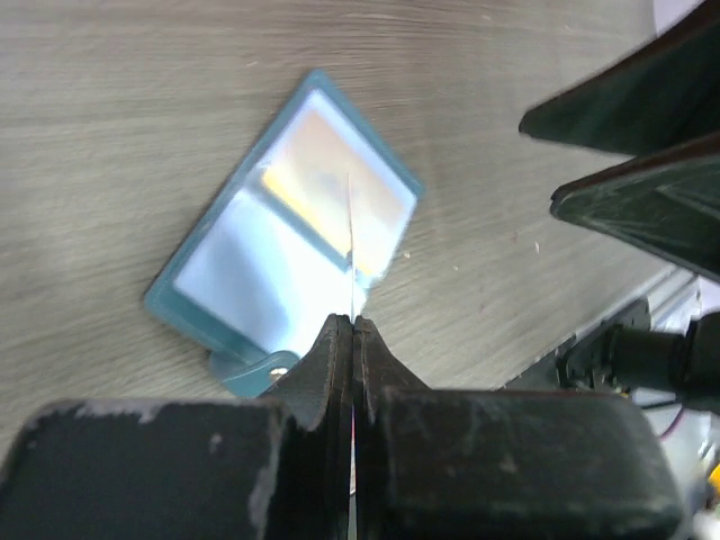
Straight-line distance, the spot at (x=575, y=428) to the spot at (x=190, y=147)?
[A] 17.5 inches [B] 36.8 inches [C] 8.3 inches [D] 77.3 inches
C
Tell me: the spot at (x=452, y=46) or the spot at (x=575, y=428), which is nearer the camera?
[A] the spot at (x=575, y=428) [B] the spot at (x=452, y=46)
A
Tell me the distance between the camera and the spot at (x=525, y=48).
[A] 15.0 inches [B] 48.0 inches [C] 26.8 inches
A
Is the spot at (x=368, y=338) less than 3 inches from the camera?
[A] Yes [B] No
B
In this picture, how far from the camera is the spot at (x=190, y=147)?
[A] 15.4 inches [B] 4.3 inches [C] 2.3 inches [D] 8.2 inches
D
How far are the spot at (x=236, y=164) and the spot at (x=525, y=48) from each other?
[A] 26.7 inches [B] 17.6 inches [C] 11.6 inches [D] 7.7 inches
C
The spot at (x=452, y=46) to the spot at (x=343, y=111), how far?
[A] 4.9 inches [B] 9.6 inches
A
